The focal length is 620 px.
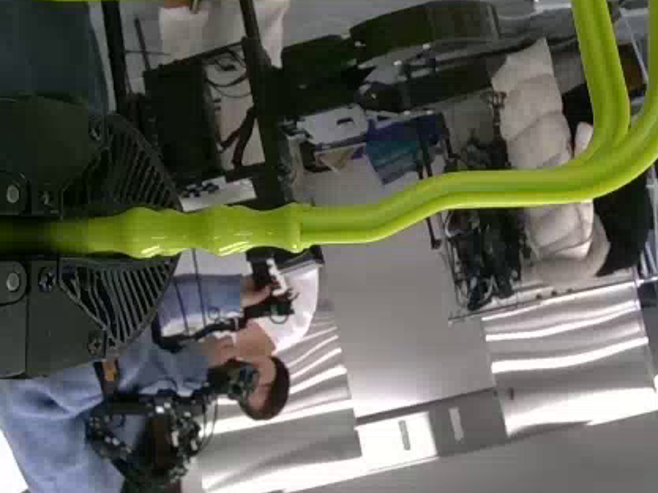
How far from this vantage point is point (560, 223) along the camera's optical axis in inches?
130.22

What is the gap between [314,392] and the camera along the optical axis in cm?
393.3

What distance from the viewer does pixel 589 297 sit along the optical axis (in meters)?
3.736

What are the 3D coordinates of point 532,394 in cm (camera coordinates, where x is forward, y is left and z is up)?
(383.3, -128.1, -92.7)

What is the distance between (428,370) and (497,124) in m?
1.590

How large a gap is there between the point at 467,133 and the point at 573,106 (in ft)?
2.356

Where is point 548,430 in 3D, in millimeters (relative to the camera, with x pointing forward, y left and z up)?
(3834, -1383, -1158)

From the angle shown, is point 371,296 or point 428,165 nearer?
point 428,165

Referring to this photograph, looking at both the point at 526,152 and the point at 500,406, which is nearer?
the point at 526,152

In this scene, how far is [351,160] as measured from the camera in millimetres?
4753

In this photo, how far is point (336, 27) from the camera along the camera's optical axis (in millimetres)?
2974

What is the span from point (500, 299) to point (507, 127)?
3.093 feet

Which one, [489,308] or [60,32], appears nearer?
[60,32]

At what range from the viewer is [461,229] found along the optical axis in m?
3.297

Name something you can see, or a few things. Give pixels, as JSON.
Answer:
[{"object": "green handle", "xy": [524, 185]}]

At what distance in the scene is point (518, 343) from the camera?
149.42 inches

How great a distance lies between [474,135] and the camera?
3256 millimetres

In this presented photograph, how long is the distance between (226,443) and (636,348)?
264.1 cm
